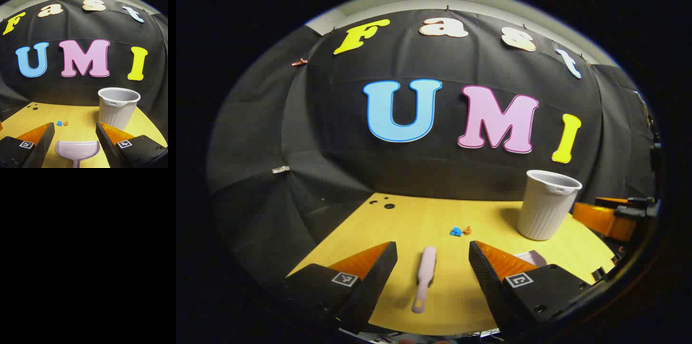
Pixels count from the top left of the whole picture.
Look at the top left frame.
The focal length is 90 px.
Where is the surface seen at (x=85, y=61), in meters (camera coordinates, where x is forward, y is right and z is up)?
(0.594, 0.015, 0.185)

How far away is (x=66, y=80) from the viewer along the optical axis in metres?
0.65

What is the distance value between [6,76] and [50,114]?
64.3 centimetres

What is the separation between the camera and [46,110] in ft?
2.06

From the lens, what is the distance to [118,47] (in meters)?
0.55

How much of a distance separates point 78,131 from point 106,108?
0.23 metres

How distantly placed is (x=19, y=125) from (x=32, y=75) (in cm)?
47.3

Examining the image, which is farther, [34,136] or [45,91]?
[45,91]

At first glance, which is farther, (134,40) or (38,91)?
(38,91)

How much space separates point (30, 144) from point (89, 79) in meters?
0.61

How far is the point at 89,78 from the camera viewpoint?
2.106ft

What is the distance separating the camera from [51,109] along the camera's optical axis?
26.08 inches

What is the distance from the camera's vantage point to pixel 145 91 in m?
0.65

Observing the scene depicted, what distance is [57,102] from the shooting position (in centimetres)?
73.4

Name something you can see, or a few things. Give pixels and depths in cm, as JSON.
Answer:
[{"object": "garbage bin", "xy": [118, 107], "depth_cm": 32.4}, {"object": "trash", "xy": [59, 123], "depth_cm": 46.1}, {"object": "dustpan", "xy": [77, 150], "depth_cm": 27.0}]

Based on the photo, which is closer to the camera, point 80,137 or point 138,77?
point 80,137

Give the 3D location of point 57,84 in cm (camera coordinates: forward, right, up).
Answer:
(66.6, -20.9, 0.0)

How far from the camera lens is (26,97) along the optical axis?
70.6 centimetres
